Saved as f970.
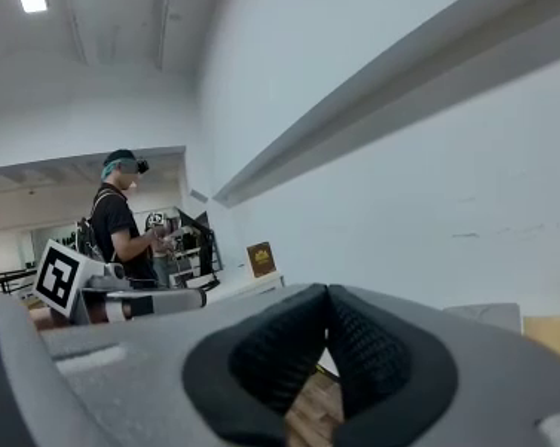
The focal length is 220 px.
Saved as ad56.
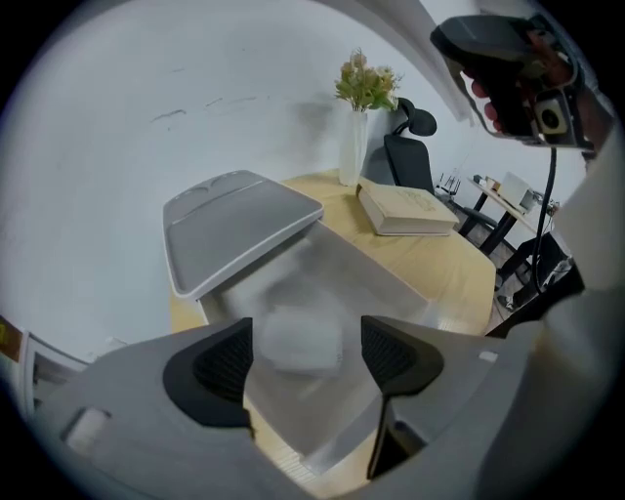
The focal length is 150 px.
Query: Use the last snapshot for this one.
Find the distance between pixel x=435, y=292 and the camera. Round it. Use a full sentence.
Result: Measured from the camera, pixel x=435, y=292 is 21 centimeters away.
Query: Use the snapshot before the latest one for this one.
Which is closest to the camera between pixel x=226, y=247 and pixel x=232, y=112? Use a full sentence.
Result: The nearer to the camera, of pixel x=226, y=247 and pixel x=232, y=112, is pixel x=232, y=112.
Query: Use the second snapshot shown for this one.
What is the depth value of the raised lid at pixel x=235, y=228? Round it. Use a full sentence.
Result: The depth of the raised lid at pixel x=235, y=228 is 17 centimeters.
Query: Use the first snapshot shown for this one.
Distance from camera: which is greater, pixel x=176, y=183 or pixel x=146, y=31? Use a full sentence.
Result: For pixel x=176, y=183 versus pixel x=146, y=31, the deeper object is pixel x=176, y=183.
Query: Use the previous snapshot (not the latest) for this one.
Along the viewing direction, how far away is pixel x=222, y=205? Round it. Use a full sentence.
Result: The estimated depth of pixel x=222, y=205 from the camera is 276 centimeters.
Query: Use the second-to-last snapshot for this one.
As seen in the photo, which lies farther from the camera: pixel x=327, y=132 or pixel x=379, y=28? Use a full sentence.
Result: As for pixel x=327, y=132 and pixel x=379, y=28, the farther away is pixel x=327, y=132.
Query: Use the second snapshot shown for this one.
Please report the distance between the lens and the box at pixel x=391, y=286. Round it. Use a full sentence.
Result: The image puts the box at pixel x=391, y=286 at a depth of 16 centimeters.
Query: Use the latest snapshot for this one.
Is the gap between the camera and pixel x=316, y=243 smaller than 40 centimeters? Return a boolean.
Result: True
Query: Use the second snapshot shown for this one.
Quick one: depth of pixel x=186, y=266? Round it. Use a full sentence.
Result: Pixel x=186, y=266 is at a depth of 13 centimeters.
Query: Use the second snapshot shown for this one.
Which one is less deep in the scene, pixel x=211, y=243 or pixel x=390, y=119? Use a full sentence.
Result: Weighing pixel x=211, y=243 against pixel x=390, y=119 for camera distance, the nearer is pixel x=211, y=243.
